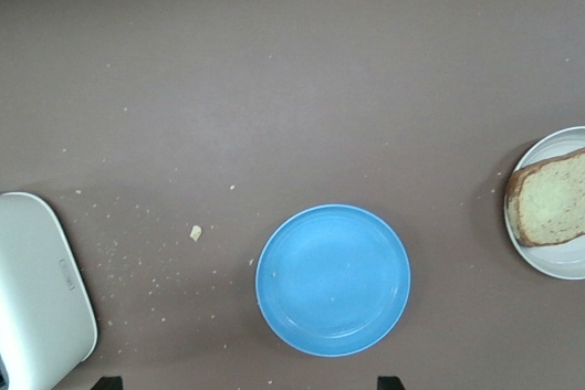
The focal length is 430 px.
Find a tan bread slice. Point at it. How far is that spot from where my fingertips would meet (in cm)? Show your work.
Where the fingertips would meet: at (252, 385), depth ≈ 16.4 cm
Tan bread slice: at (556, 196), depth ≈ 53.6 cm
Forward = object depth - fingertip depth = 53.6 - 16.4 = 37.2 cm
Right of the fingertips ≈ 36.0 cm
Down from the fingertips ≈ -9.7 cm
Distance = sqrt(forward^2 + right^2 + down^2) = sqrt(37.2^2 + 36.0^2 + (-9.7)^2) = 52.7 cm
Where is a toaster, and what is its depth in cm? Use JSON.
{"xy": [3, 291], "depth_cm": 39.9}
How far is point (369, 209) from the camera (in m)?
0.562
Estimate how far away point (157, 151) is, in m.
0.543
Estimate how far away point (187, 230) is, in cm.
55.5
